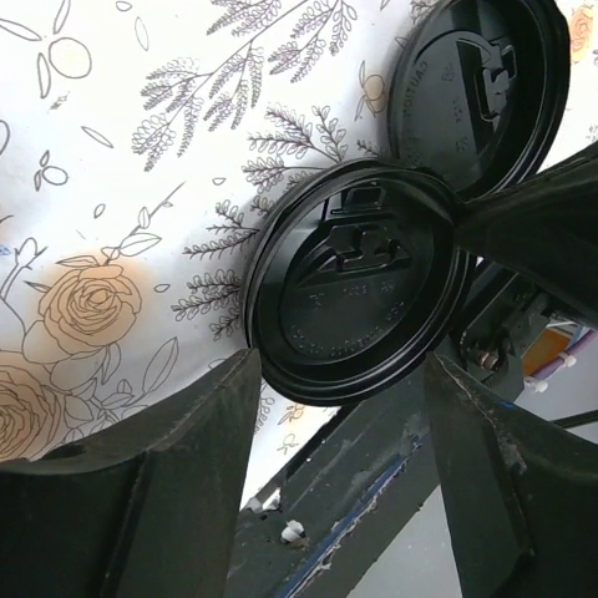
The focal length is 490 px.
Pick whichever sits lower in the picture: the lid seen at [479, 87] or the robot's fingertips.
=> the robot's fingertips
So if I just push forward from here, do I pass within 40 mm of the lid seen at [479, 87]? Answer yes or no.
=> no
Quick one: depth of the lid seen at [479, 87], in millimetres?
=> 200 mm
